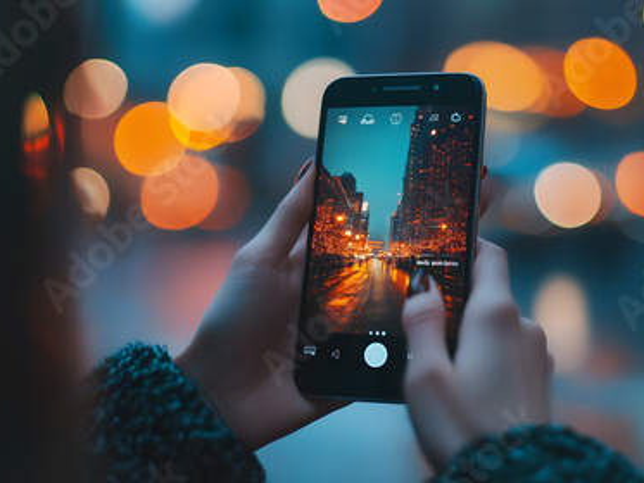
### Determine the physical width of the smartphone. Tell me briefly.
The true width of the smartphone is 6.9 cm.

### What is the real-world size of the smartphone at its longest? Tell me briefly.
The physical length of the smartphone comes to roughly 14.2 cm.

